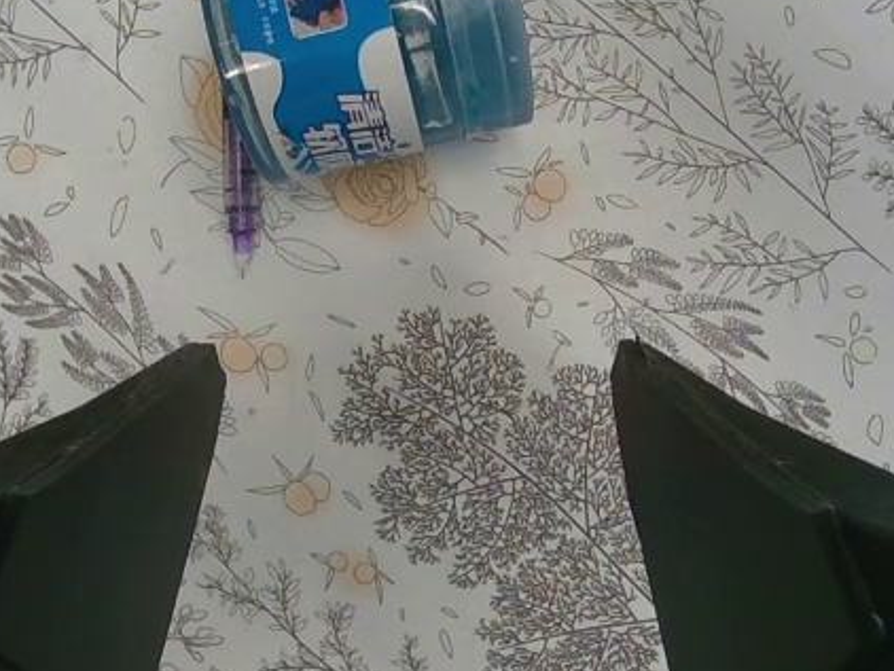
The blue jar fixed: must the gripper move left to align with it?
Yes
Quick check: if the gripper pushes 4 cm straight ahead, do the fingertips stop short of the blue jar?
Yes
